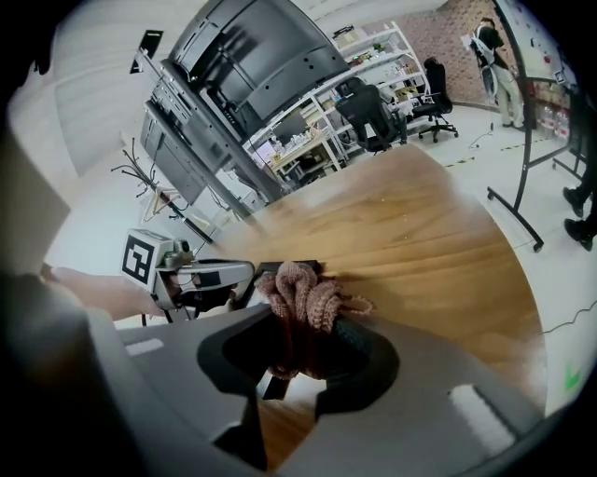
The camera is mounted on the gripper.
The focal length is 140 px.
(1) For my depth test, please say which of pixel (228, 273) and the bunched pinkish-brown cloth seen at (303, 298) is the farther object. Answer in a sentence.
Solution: From the camera's viewpoint, the farther of pixel (228, 273) and the bunched pinkish-brown cloth seen at (303, 298) is pixel (228, 273).
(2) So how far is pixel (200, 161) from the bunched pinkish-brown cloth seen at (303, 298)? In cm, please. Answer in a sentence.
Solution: Between pixel (200, 161) and the bunched pinkish-brown cloth seen at (303, 298), the distance is 68.6 cm.
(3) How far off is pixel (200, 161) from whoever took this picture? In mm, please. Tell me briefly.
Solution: The distance between the lens and pixel (200, 161) is 483 mm.
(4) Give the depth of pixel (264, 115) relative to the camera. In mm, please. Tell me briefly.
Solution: The distance from the camera to pixel (264, 115) is 392 mm.
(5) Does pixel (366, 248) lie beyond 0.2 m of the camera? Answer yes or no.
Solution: No.
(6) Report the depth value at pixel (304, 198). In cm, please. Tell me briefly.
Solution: Pixel (304, 198) has a depth from the camera of 36.0 cm.
